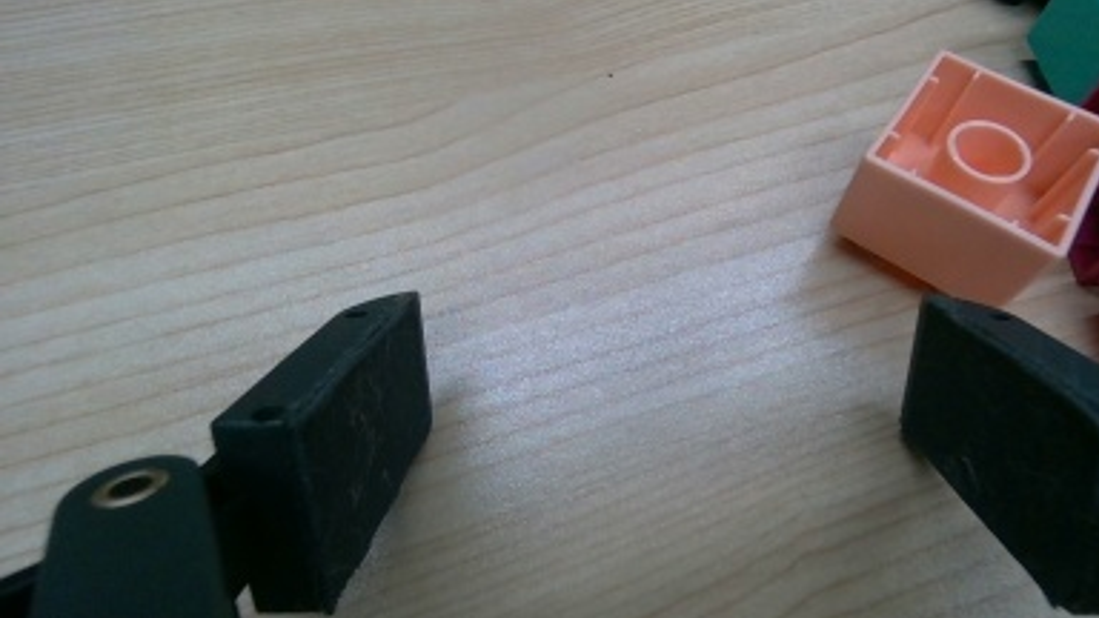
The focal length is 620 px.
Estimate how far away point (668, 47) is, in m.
0.145
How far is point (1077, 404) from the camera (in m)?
0.059
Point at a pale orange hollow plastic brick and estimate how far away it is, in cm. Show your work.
Location: (980, 173)
Edge pixels: (881, 133), (1073, 229)
Apparent size = sqrt((1073 - 881)**2 + (229 - 133)**2) = 215 px
Real size ~ 3.1 cm
Distance = focal length * real size / apparent size = 620 * 3.1 / 215 = 8.9 cm
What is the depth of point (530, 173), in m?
0.127
